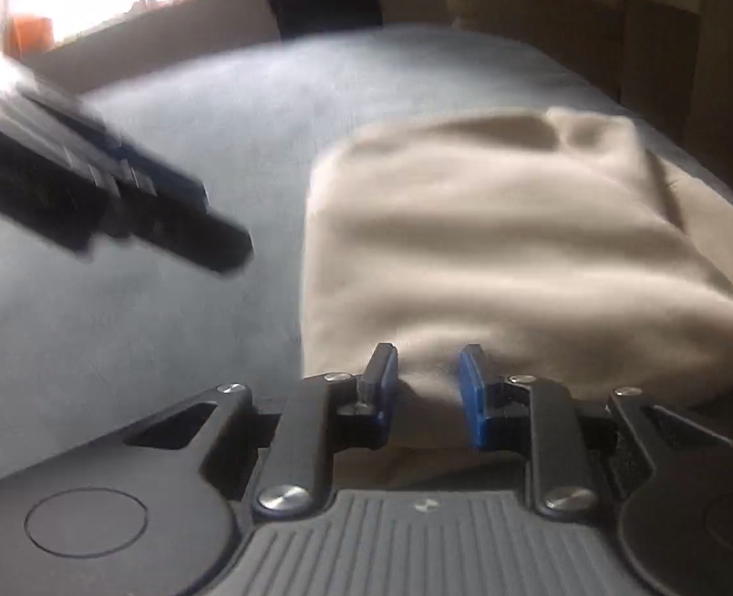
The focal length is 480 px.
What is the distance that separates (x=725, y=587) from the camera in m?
0.034

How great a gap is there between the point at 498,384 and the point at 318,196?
175 millimetres

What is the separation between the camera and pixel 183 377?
9.44 inches

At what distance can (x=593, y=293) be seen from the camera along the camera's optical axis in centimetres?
17.9

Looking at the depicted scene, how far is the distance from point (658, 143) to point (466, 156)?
0.925 ft

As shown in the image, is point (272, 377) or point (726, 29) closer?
point (272, 377)

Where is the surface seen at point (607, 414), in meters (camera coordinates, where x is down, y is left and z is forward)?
(0.023, -0.045, 0.083)

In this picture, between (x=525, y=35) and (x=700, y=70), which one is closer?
(x=700, y=70)

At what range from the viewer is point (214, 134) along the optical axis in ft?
1.683

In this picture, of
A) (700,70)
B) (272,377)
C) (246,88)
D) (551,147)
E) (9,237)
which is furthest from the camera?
(700,70)

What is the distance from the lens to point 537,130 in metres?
0.291

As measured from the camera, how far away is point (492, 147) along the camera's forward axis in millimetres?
274

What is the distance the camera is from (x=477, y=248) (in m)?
0.209

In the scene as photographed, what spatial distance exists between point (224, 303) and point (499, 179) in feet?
0.567

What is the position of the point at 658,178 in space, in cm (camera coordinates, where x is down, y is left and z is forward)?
(-6.8, -17.1, 24.1)

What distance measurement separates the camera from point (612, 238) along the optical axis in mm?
205

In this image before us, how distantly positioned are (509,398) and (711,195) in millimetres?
227

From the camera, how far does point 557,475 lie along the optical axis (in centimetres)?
6.2

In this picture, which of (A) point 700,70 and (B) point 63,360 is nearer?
(B) point 63,360

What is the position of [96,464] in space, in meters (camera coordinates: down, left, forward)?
(0.026, 0.042, 0.063)

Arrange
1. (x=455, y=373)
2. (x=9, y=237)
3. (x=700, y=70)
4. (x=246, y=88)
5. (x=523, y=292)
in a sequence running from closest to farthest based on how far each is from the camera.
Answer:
(x=455, y=373)
(x=523, y=292)
(x=9, y=237)
(x=246, y=88)
(x=700, y=70)

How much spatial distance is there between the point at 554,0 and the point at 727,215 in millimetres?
1526

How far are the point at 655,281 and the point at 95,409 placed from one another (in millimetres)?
283
